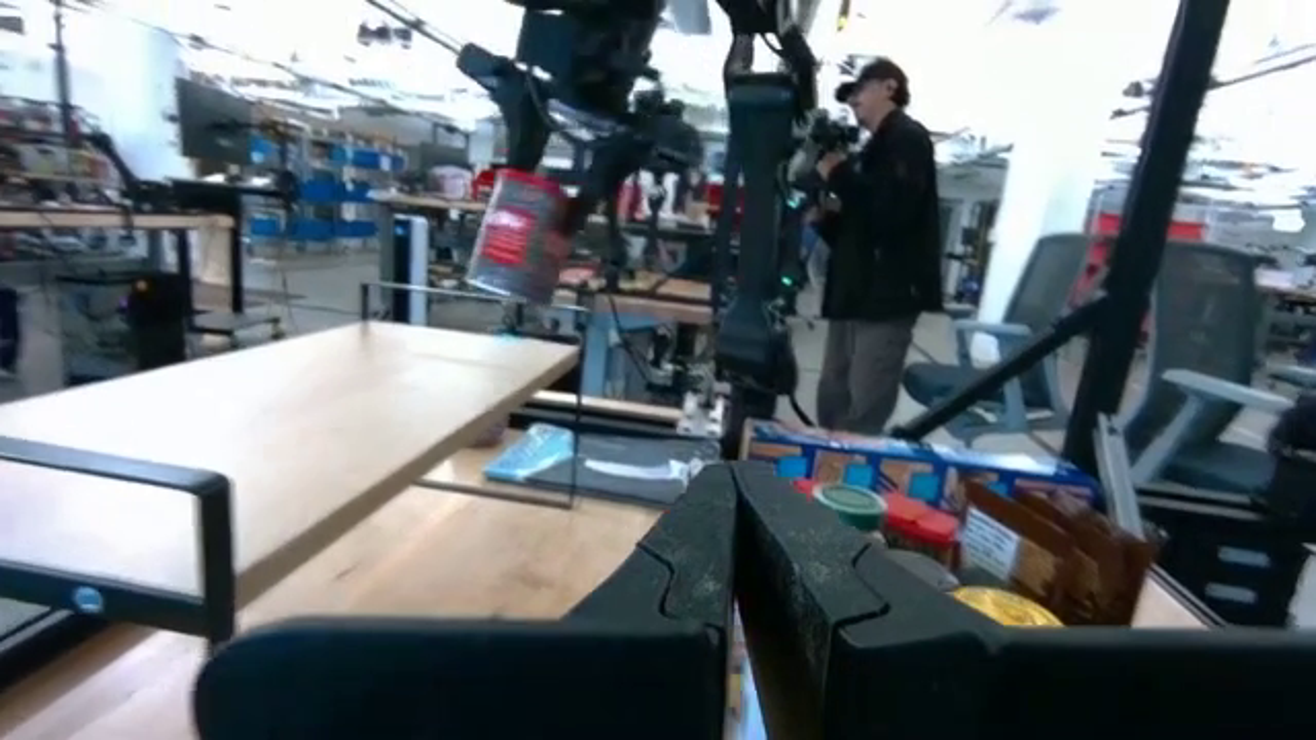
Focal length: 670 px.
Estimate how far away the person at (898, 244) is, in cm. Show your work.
Real size ≈ 32.9 cm
Endpoints: (827, 246), (941, 244)
Size in pixels = √((941 - 827)² + (246 - 244)²) = 114 px
Distance = focal length · real size / size in pixels = 670 · 32.9 / 114 = 193.4 cm
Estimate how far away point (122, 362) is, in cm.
316.4
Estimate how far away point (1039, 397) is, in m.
1.904
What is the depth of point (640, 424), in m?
0.840
